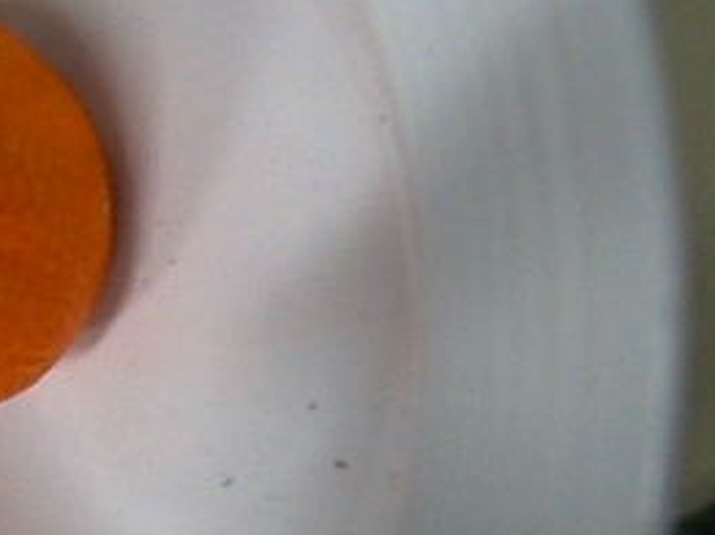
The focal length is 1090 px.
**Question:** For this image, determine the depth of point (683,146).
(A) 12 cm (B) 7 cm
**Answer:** A

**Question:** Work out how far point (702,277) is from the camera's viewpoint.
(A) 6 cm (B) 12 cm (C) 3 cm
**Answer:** B

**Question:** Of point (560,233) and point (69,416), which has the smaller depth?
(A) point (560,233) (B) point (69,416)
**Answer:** A

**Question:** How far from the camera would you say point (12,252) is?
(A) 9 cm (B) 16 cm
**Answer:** B

